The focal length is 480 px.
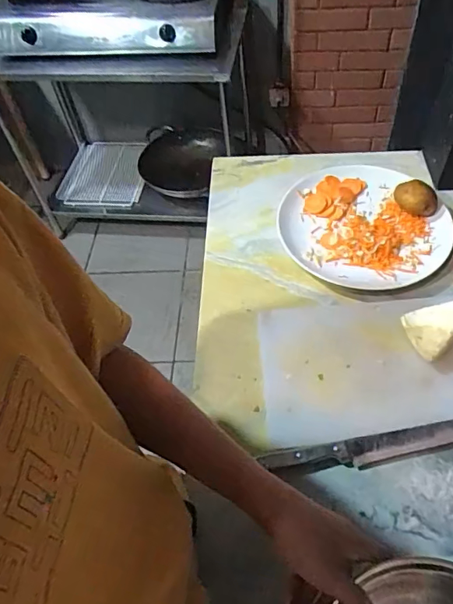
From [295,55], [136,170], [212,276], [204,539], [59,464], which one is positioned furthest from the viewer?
[136,170]

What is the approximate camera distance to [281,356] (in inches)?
25.83

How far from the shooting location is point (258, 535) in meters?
0.500

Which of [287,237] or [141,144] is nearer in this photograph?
[287,237]

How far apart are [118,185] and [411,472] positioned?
1782 mm

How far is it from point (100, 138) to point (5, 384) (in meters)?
2.076

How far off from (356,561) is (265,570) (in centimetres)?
9.8

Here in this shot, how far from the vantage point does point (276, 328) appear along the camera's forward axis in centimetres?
68.3

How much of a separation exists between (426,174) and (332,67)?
1.022 m

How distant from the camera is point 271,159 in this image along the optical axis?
904mm

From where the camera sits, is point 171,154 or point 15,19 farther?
point 171,154

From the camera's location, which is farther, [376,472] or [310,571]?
[376,472]

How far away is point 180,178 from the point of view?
195.6 cm

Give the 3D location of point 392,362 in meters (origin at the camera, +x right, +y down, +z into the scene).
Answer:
(0.215, 0.077, 0.622)

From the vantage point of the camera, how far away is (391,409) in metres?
0.589

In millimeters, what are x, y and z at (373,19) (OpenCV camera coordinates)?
(482, -926, 1498)

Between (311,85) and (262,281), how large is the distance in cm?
130.0

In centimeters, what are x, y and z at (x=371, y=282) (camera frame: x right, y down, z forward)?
(21.2, -2.9, 69.5)

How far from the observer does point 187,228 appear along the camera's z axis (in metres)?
1.962

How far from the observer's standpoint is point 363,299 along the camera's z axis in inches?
27.56

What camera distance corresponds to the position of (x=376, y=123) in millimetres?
1800

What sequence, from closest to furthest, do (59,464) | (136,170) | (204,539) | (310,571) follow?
(59,464) → (310,571) → (204,539) → (136,170)
